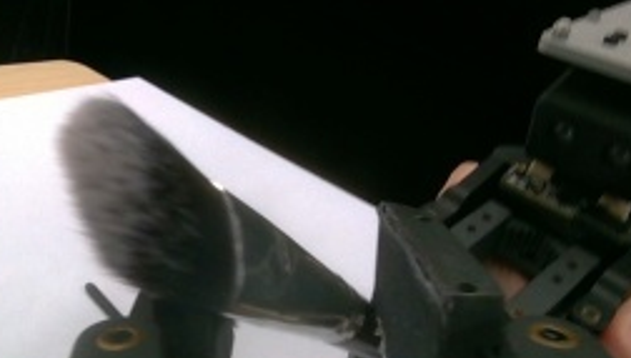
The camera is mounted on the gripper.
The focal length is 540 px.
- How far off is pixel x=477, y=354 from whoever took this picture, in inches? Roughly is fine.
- 3 inches
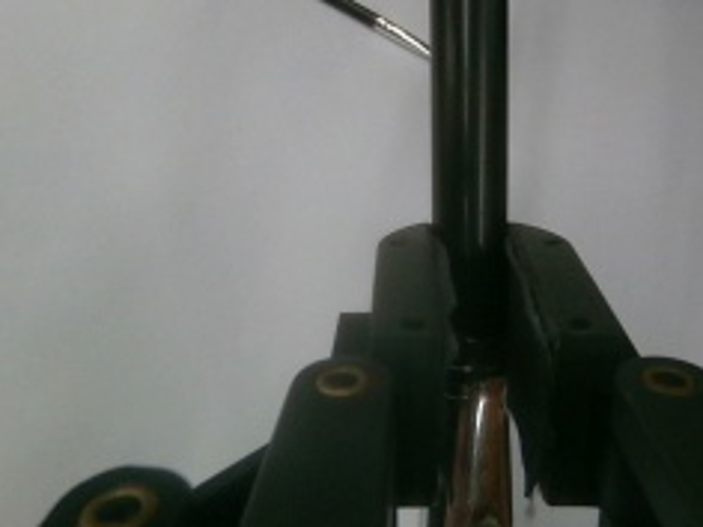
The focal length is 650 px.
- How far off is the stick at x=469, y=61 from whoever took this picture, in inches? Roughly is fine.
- 3 inches
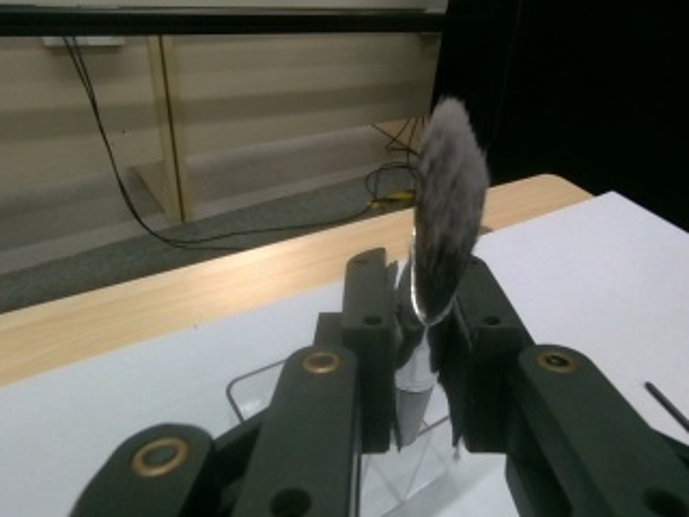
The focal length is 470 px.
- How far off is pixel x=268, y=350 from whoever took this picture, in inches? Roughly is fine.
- 14 inches
